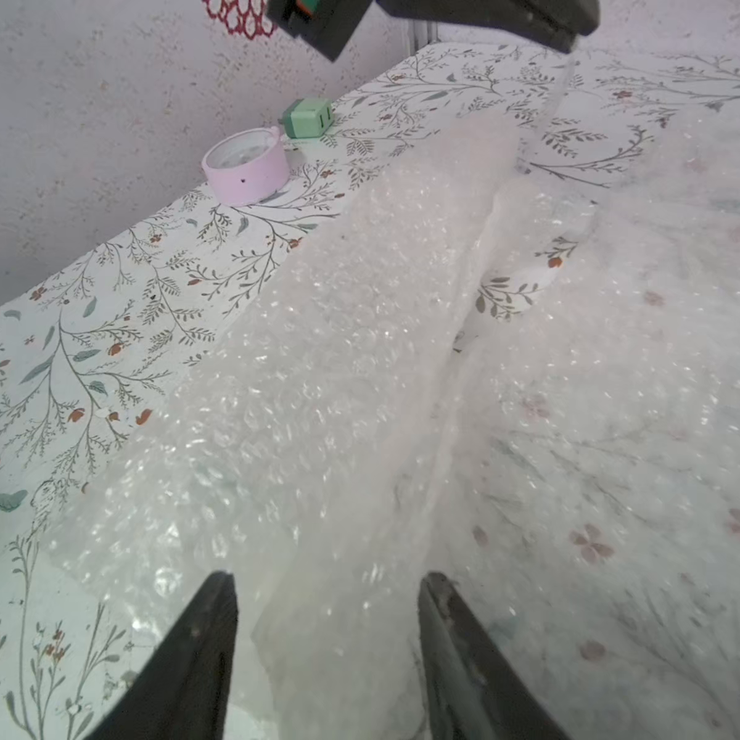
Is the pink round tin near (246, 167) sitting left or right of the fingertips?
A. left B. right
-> A.
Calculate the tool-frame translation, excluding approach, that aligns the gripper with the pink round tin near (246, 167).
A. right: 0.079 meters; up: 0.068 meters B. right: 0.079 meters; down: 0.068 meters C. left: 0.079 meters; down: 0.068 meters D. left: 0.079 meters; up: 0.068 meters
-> D.
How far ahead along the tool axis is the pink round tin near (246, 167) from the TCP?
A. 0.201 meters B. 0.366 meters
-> B.
